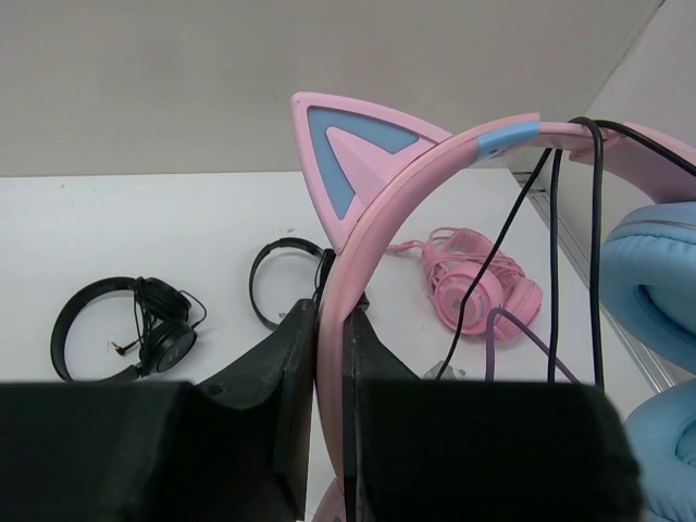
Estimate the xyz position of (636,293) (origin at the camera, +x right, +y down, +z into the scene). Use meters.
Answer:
(0.113, 0.011, 0.166)

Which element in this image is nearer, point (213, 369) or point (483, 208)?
point (213, 369)

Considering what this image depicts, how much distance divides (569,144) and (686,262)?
0.183 feet

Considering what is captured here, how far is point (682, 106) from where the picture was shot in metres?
0.69

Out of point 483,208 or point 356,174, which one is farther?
point 483,208

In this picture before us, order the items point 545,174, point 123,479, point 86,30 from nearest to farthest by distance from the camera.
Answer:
1. point 123,479
2. point 86,30
3. point 545,174

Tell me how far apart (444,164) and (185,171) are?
697 mm

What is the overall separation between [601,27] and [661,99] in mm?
159

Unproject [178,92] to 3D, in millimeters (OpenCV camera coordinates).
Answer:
(-246, -251, 618)

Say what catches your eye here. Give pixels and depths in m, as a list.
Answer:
- headband (332,349): 0.126 m
- blue ear cup (653,273): 0.150 m
- cat ear (353,141): 0.134 m

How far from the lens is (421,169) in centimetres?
13.2

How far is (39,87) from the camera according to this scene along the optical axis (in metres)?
0.57

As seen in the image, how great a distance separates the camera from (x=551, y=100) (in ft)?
2.66

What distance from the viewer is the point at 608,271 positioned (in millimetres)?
169

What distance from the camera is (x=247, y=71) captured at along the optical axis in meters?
0.62

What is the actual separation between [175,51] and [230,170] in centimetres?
22.9

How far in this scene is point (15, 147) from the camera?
24.75 inches

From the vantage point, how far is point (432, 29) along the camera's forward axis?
63.1 centimetres
